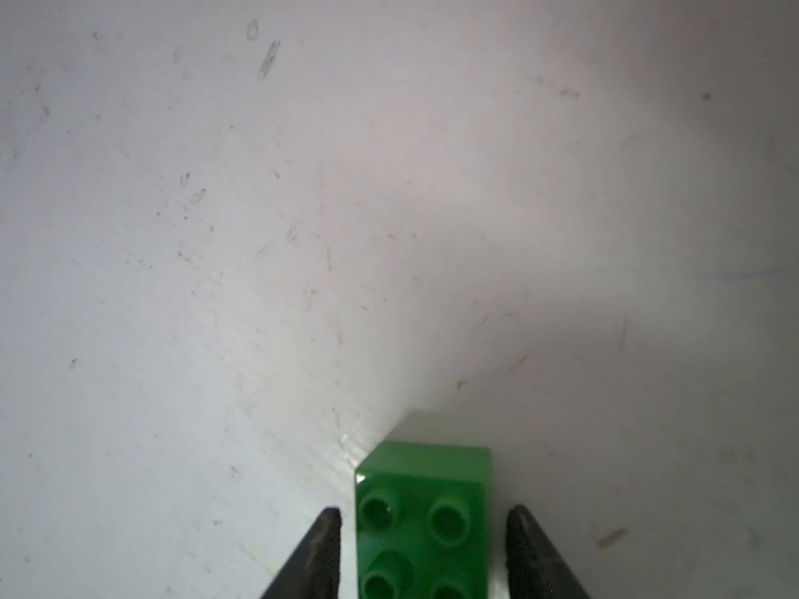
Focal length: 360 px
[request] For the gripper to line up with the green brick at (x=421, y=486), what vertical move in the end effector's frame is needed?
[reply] Up by 2.0 centimetres.
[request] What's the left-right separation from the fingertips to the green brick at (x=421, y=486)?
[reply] Left by 0.1 centimetres.
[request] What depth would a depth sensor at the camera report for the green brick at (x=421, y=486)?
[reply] ~8.2 centimetres.
